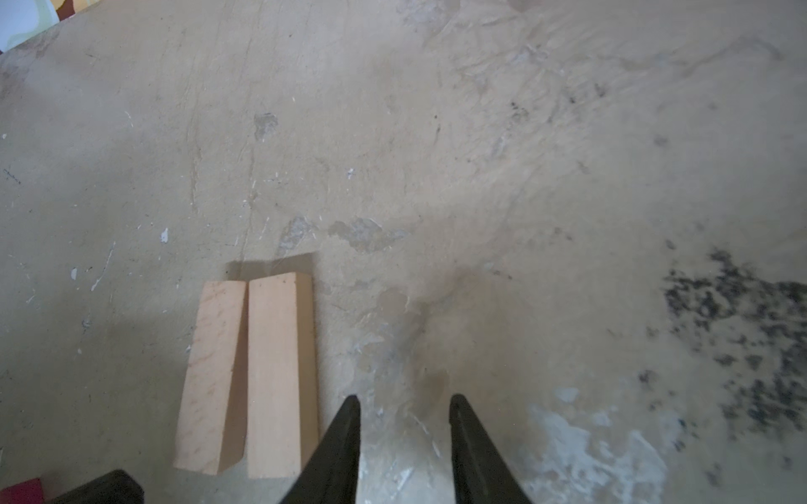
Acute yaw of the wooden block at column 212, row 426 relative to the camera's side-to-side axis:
90 deg
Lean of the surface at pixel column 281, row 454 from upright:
89 deg
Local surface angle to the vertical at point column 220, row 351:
89 deg
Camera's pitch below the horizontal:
72 deg
